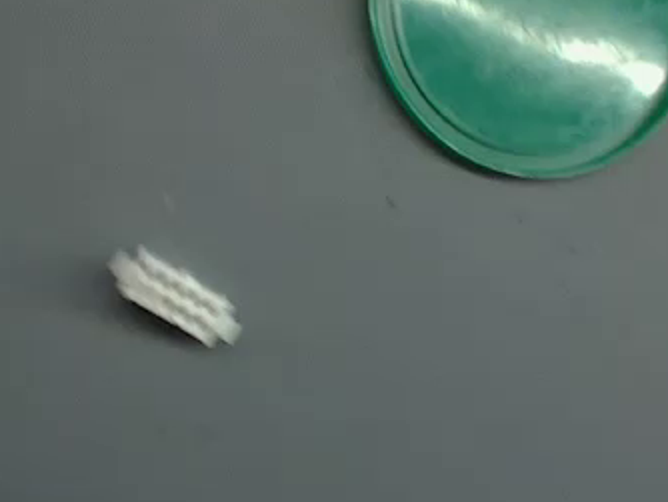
<question>Before I do anything, I need to know how wide the ridged white terminal at x=175, y=299 is. (in centimeters) Answer in a sentence.</question>
<answer>The breadth of the ridged white terminal at x=175, y=299 is about 1.2 centimetres.</answer>
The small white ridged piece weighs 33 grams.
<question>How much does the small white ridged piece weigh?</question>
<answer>The small white ridged piece weighs 33 grams.</answer>
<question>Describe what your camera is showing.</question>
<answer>A small ridged white piece lies on a plain grey surface, with part of a shiny round green lid or dish at the top right.</answer>
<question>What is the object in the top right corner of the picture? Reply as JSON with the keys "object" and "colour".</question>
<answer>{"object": "round lid or shallow dish", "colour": "green"}</answer>
<question>how long is the ridged white terminal at x=175, y=299
(in centimeters) Answer in a sentence.</question>
<answer>The longest side of the ridged white terminal at x=175, y=299 is approximately 3.6 centimetres.</answer>
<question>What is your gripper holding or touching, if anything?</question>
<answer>Nothing that can be seen</answer>
